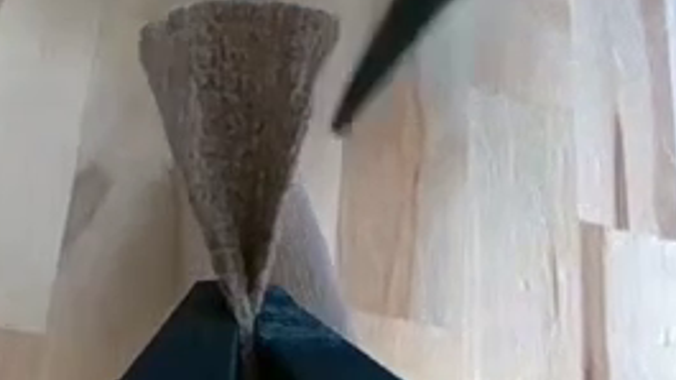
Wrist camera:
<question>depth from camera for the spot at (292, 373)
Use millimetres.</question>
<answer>About 80 mm.</answer>
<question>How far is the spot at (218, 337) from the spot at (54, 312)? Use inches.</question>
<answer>About 6.2 in.</answer>
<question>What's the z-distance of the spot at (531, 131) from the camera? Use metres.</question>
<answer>About 0.316 m.</answer>
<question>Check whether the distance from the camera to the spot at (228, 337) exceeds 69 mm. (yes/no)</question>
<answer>Yes.</answer>
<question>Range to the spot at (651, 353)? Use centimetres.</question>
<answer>About 30.7 cm.</answer>
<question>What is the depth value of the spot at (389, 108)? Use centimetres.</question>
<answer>About 29.5 cm.</answer>
